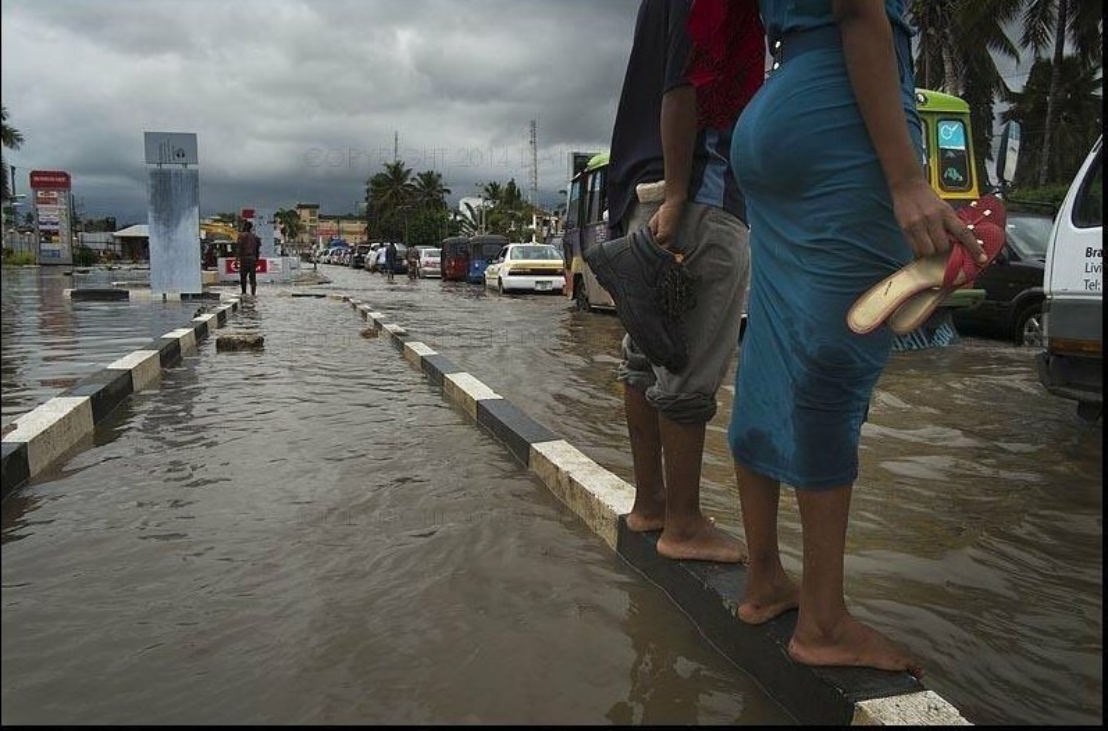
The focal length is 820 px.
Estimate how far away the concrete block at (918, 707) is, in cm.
172.3
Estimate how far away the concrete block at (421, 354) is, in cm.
791.0
